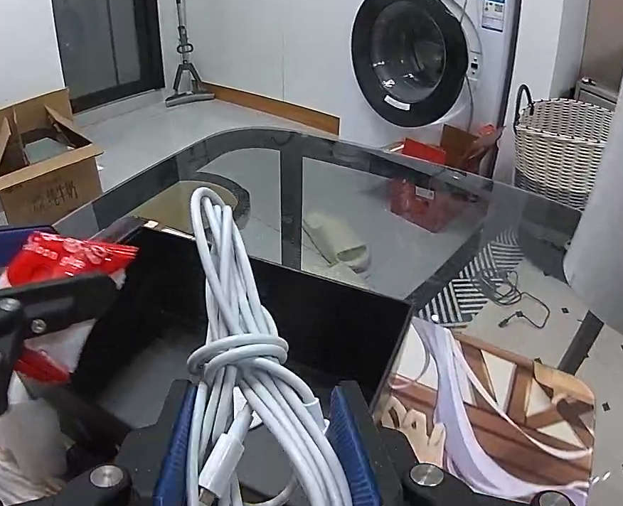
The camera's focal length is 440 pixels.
Question: Seen from the camera, which is farther off, pixel (434, 354) or pixel (141, 79)?
Answer: pixel (141, 79)

Question: Seen from the camera, which is farther off, pixel (618, 110) or pixel (51, 359)?
Answer: pixel (618, 110)

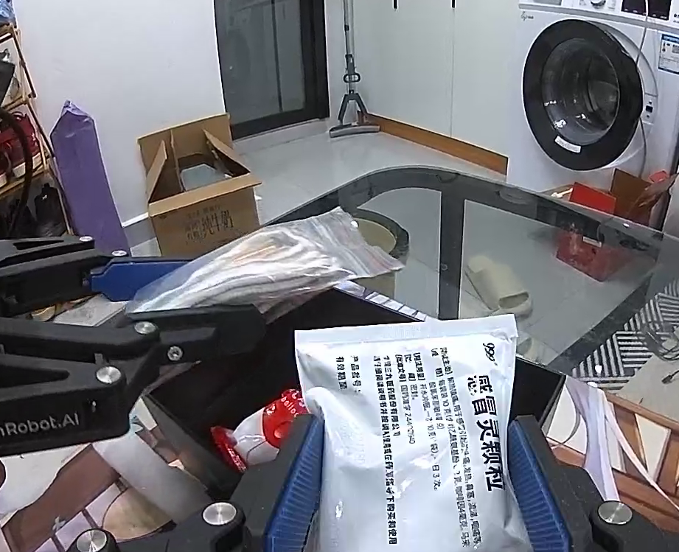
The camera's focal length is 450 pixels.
Question: Seen from the camera, which is farther off, pixel (285, 22) or pixel (137, 171)?
Answer: pixel (285, 22)

Question: Seen from the camera, which is farther off, pixel (199, 173) or pixel (450, 173)?
Answer: pixel (199, 173)

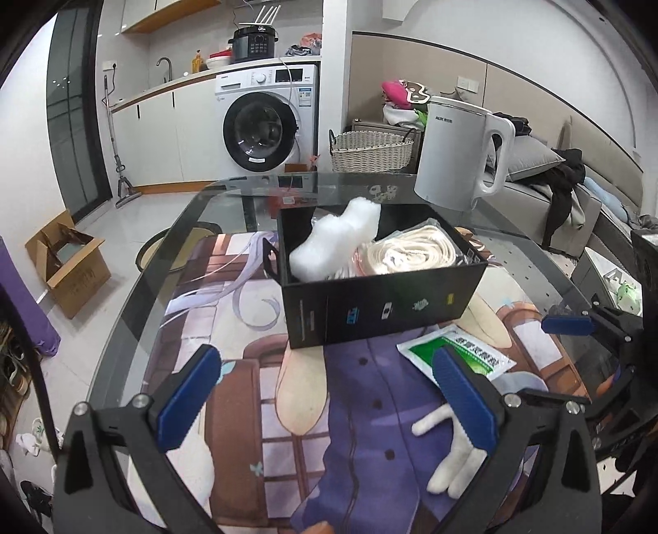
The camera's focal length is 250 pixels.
Question: Seen from the camera, which is farther off, pixel (234, 168) or pixel (265, 442)?
Answer: pixel (234, 168)

Question: Seen from the camera, which is farther off, pixel (509, 123) or pixel (389, 282)?
Answer: pixel (509, 123)

